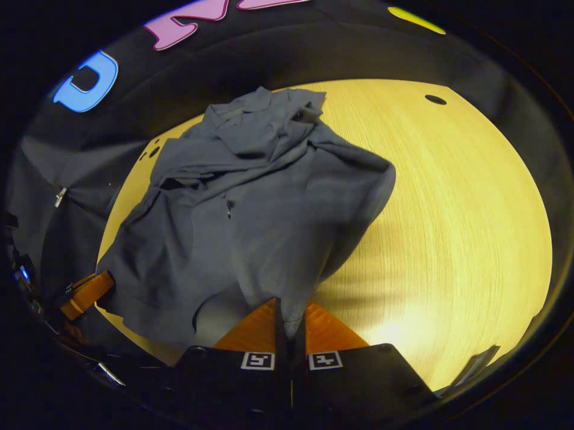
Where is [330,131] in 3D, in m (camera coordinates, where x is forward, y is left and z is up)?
(0.258, -0.065, 0.143)

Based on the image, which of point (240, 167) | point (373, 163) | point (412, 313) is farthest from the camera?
point (240, 167)

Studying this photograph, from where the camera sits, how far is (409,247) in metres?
0.167

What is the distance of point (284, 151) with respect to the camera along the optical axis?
0.249 meters

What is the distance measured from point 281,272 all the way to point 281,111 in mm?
349

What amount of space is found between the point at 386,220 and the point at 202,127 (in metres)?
0.508

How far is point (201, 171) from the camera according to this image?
27.1 centimetres

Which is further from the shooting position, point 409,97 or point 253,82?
point 253,82

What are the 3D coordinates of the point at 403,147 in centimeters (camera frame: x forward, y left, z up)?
(22.6, -17.1, 11.4)

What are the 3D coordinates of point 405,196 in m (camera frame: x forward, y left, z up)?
(0.194, -0.139, 0.026)

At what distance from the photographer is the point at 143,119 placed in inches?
17.28

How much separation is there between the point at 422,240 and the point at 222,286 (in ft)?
0.775

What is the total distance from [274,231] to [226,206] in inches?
3.68

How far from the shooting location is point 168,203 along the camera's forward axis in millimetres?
315

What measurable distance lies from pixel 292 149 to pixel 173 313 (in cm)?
31.5

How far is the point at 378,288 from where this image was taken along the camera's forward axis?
0.522 ft

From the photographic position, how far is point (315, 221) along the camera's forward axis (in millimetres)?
203

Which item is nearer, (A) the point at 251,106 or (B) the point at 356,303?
(B) the point at 356,303

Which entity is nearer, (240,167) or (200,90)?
(240,167)

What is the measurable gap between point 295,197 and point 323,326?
17.2cm

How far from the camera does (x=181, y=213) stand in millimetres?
294

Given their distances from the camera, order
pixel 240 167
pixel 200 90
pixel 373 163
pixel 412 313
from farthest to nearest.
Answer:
pixel 200 90 → pixel 240 167 → pixel 373 163 → pixel 412 313

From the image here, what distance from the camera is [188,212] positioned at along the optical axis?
0.289 metres
